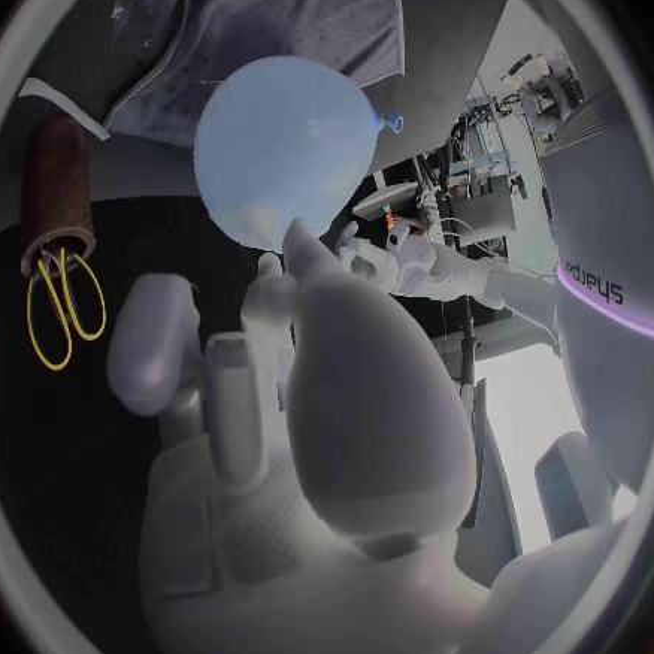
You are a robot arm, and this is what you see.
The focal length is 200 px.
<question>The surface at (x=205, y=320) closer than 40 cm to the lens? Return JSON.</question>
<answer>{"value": false}</answer>
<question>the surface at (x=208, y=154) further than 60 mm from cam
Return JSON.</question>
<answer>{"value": true}</answer>
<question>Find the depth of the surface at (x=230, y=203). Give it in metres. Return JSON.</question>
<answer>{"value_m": 0.141}</answer>
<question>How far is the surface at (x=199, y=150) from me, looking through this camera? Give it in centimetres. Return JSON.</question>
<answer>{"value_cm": 12.3}</answer>
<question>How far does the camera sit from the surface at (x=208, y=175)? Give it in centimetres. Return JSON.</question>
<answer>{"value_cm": 13.0}</answer>
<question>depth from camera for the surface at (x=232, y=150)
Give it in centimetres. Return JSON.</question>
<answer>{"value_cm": 11.7}</answer>
